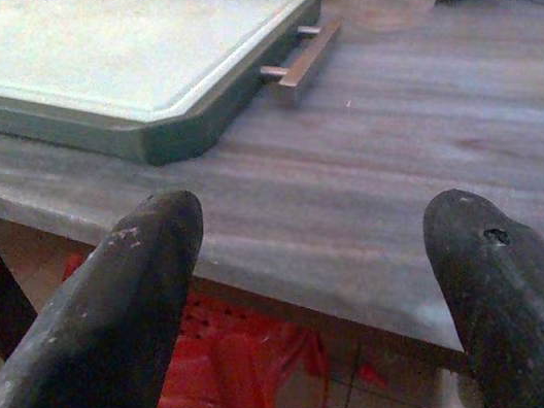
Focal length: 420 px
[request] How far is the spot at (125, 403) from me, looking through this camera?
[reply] Estimated at 6.4 cm.
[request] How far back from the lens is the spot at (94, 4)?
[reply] It's 36.6 cm away.
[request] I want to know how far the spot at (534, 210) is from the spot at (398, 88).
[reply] Best guess: 13.1 cm.
